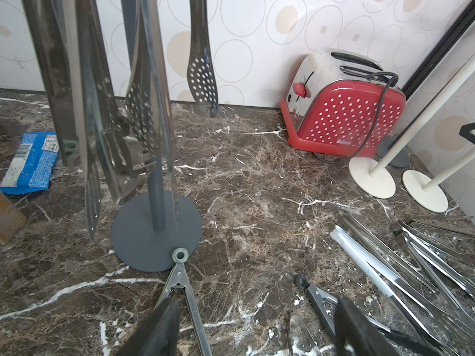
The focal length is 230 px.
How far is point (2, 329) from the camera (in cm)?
26.4
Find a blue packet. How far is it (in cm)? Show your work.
Location: (30, 161)
Endpoints: (18, 195), (50, 131)
Span in pixels = √((50 − 18)² + (195 − 131)²) = 72 px
Real span ≈ 12.2 cm
Depth = focal length × real span ÷ span in pixels = 230 × 12.2 ÷ 72 = 39.0 cm
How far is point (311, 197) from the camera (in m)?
0.521
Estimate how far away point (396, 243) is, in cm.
51.1
